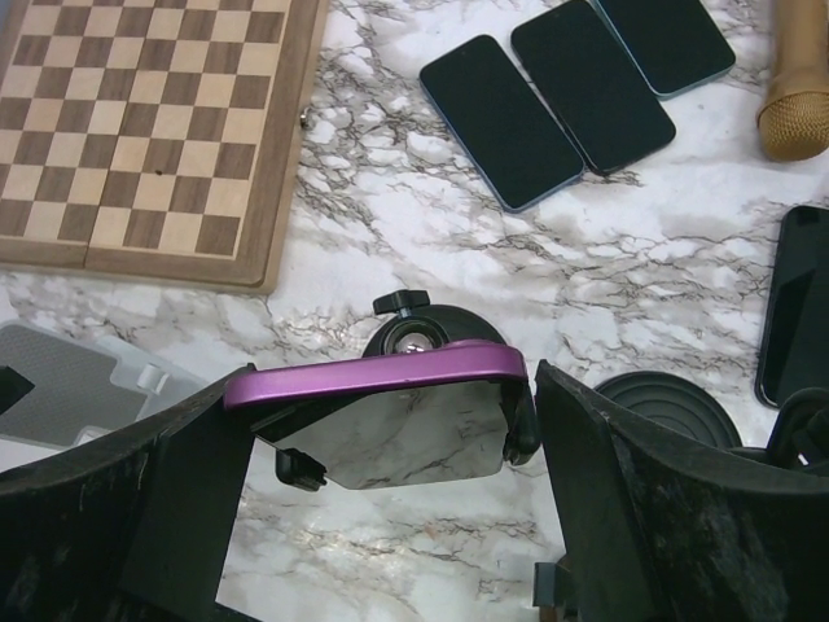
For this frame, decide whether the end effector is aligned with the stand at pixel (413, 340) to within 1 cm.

nope

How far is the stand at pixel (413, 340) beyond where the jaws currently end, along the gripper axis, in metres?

0.035 m or so.

